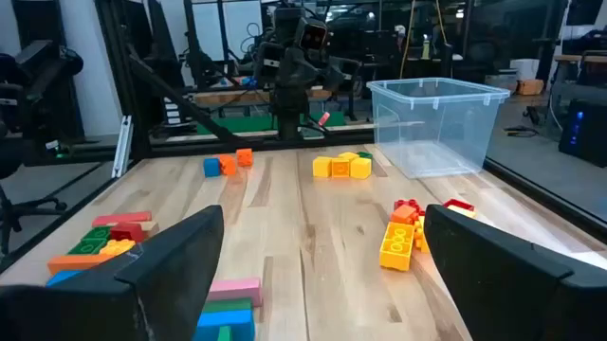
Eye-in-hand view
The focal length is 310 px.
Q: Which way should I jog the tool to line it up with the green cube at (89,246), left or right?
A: left
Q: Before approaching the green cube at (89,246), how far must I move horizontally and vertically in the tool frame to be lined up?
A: 272 mm to the left / 166 mm down
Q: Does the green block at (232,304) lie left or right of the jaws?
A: left
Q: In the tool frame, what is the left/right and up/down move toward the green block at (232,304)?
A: 76 mm to the left / 165 mm down
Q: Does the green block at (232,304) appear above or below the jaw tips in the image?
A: below
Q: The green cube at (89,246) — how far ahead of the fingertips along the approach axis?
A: approx. 222 mm
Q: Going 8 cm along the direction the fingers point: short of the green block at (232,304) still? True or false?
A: true
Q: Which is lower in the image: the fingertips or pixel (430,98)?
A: the fingertips
